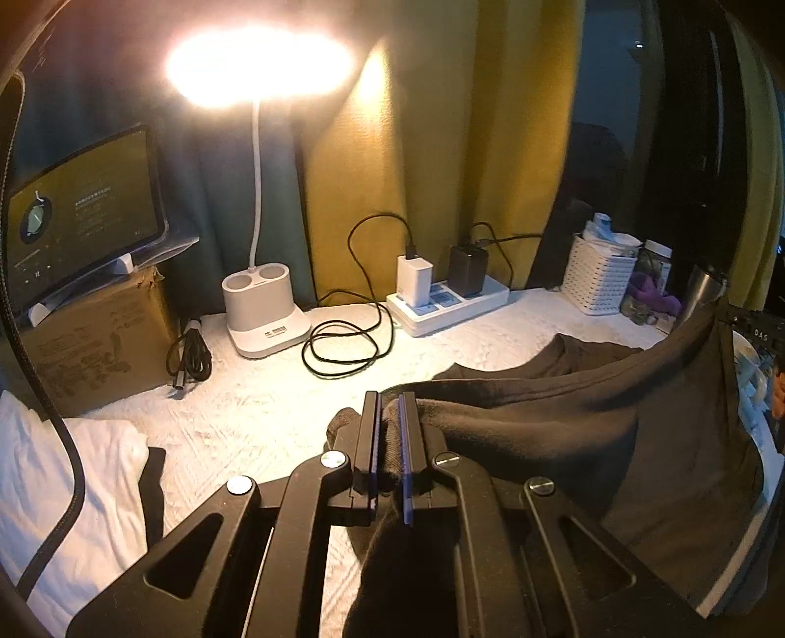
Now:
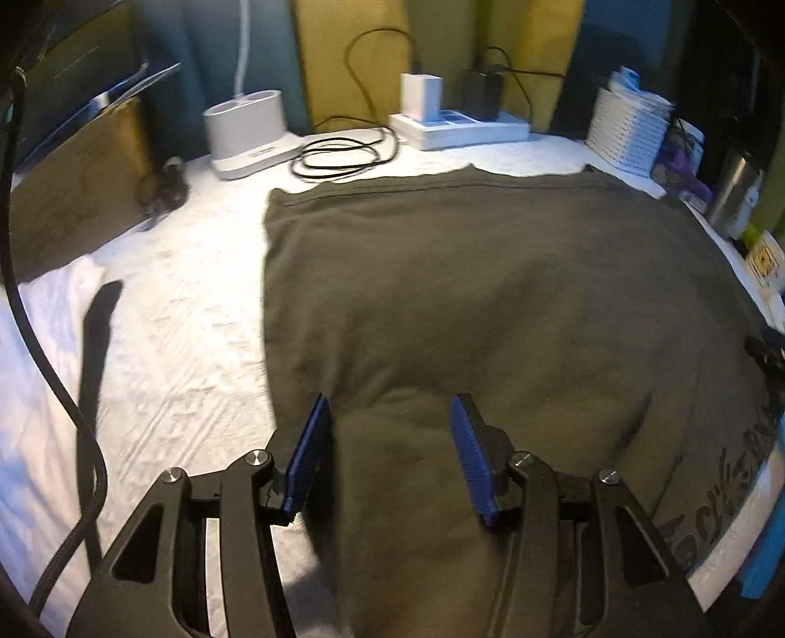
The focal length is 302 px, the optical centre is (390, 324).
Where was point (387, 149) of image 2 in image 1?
[384, 339]
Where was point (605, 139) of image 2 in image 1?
[578, 286]
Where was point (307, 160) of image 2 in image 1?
[316, 347]
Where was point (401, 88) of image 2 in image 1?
[396, 271]
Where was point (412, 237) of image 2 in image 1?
hidden
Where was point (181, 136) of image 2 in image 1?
[198, 294]
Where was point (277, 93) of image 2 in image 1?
[287, 271]
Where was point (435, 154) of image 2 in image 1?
[425, 342]
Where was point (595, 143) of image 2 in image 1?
[569, 290]
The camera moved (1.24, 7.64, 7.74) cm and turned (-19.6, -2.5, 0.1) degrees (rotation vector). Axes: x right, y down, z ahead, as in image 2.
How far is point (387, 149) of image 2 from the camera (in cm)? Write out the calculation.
Same point in image 1: (384, 339)
Lens distortion: too large to triangulate
Depth by eye ≈ 28.5 cm
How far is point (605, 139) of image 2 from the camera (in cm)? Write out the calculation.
Same point in image 1: (578, 286)
Lens distortion: too large to triangulate
Depth by eye ≈ 31.2 cm
